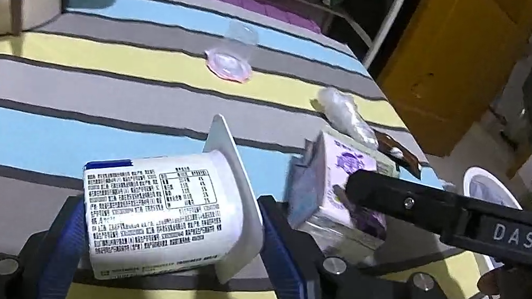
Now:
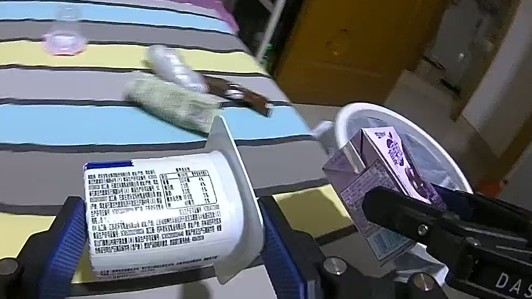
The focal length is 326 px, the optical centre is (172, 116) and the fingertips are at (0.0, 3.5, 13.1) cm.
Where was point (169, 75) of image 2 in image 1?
[349, 127]
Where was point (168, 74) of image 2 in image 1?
[347, 125]
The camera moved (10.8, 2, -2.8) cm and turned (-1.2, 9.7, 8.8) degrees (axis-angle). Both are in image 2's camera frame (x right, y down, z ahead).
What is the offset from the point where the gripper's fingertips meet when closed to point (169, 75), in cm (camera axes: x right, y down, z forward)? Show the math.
Match in image 1: (349, 127)
Lens distortion: too large to triangulate
Estimated depth ≈ 30.3 cm
Right of the camera = (x - centre x) · depth / focal length = (169 - 172) · 30.3 / 326 = -0.3 cm
Down from the camera = (y - centre y) · depth / focal length = (75 - 116) · 30.3 / 326 = -3.8 cm
From the fingertips = (right, down, depth) - fingertips = (-0.3, -3.8, 30.3) - (0.0, 3.5, 13.1) = (-0.3, -7.3, 17.2) cm
Between the fingers? no
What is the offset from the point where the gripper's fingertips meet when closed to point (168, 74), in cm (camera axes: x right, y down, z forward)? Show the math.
Match in image 1: (347, 125)
Lens distortion: too large to triangulate
Estimated depth ≈ 30.4 cm
Right of the camera = (x - centre x) · depth / focal length = (168 - 172) · 30.4 / 326 = -0.4 cm
Down from the camera = (y - centre y) · depth / focal length = (74 - 116) · 30.4 / 326 = -3.9 cm
From the fingertips = (right, down, depth) - fingertips = (-0.4, -3.9, 30.4) - (0.0, 3.5, 13.1) = (-0.4, -7.4, 17.3) cm
Between the fingers? no
